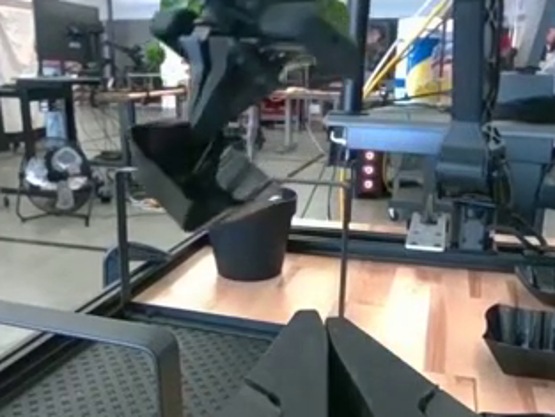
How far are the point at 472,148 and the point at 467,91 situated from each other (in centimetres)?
6.7

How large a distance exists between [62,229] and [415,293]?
8.618 ft

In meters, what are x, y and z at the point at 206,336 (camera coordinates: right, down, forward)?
(-0.071, 0.128, 0.568)

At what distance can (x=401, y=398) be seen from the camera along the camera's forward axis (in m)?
0.07

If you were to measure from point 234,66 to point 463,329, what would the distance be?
0.39 metres

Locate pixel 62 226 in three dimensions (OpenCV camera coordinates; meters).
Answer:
(-1.135, 0.096, 3.036)

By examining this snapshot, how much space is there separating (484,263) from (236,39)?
51.3cm

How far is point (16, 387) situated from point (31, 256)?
2355 mm

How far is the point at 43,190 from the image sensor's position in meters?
3.52

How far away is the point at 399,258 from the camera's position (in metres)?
0.80

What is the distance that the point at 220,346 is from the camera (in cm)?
55.1

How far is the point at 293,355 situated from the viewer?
0.280ft

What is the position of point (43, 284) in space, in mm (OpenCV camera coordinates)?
(-962, 314, 2343)

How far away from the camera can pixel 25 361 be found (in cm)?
48.8

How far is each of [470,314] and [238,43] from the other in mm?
417

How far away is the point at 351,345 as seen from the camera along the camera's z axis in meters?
0.09

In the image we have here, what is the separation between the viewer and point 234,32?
0.39m

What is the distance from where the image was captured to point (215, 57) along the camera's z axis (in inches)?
15.27
